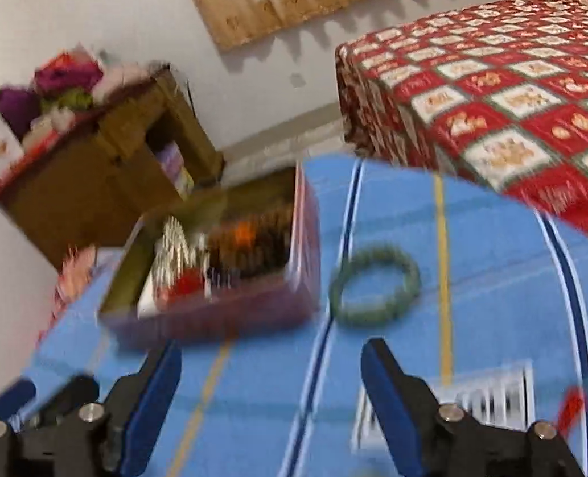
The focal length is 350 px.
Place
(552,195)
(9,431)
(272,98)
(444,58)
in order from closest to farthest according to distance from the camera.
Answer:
(9,431)
(552,195)
(444,58)
(272,98)

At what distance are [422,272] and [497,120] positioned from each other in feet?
0.857

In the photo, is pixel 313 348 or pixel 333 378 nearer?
pixel 333 378

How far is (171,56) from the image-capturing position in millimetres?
1834

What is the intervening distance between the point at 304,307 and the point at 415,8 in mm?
2228

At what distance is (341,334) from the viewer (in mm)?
222

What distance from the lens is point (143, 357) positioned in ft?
0.920

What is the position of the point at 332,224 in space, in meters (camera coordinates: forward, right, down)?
(0.308, 0.034, -0.013)

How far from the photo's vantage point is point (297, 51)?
189.7 cm

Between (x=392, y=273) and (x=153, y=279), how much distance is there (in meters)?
0.251

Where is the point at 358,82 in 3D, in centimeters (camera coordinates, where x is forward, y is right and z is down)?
(92.5, 19.3, -45.0)

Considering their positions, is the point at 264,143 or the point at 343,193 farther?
the point at 264,143

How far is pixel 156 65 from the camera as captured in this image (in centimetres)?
177.3

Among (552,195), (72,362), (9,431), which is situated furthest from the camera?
(72,362)

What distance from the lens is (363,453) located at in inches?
6.09

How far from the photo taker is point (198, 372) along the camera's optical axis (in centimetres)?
24.4

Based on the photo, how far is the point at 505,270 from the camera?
18.7 cm

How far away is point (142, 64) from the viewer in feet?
6.012

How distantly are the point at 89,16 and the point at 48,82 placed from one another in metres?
0.845

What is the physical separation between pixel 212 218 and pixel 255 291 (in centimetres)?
17.6

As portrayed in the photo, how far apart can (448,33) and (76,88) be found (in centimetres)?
145.4

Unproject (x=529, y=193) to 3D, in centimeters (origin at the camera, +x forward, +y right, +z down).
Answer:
(25.5, 20.8, -4.1)

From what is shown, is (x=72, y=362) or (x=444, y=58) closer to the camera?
(x=72, y=362)
